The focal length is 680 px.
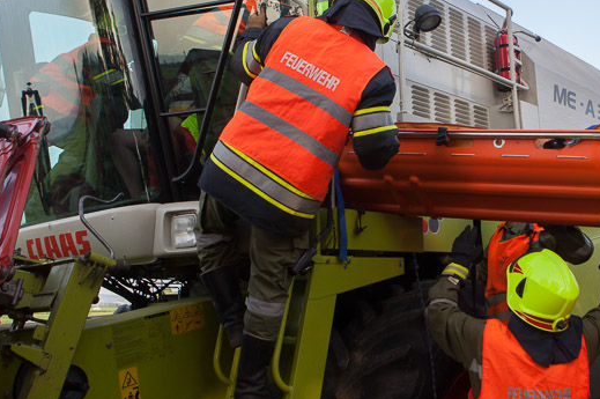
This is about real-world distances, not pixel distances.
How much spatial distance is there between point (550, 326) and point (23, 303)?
6.39 feet

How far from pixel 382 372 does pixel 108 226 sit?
1.40 meters

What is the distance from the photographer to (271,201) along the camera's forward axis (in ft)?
8.40

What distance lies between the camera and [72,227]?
334 cm

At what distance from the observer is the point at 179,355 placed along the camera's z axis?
117 inches

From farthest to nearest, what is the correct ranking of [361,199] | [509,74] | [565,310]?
[509,74], [361,199], [565,310]

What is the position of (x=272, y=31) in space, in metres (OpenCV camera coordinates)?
(-0.11, -0.69, 2.79)

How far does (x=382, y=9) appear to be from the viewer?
2.73 metres

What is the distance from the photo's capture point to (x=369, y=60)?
104 inches

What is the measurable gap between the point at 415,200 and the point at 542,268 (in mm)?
725

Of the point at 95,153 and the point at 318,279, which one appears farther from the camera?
the point at 95,153

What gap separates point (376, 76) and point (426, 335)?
1323mm

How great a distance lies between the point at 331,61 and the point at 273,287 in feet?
2.98

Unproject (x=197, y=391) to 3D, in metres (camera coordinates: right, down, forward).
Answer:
(-0.43, 0.81, 3.01)

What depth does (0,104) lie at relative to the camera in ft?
13.2

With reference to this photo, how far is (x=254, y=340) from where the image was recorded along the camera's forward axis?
268 cm

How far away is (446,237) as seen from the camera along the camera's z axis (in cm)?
362

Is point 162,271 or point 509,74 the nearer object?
point 162,271

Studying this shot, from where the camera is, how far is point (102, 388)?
2.74m

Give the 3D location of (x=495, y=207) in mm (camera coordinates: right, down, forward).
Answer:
(856, 37, 2935)

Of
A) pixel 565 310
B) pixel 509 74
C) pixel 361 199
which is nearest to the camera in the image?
pixel 565 310

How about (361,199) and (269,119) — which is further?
(361,199)

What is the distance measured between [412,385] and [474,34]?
9.26ft
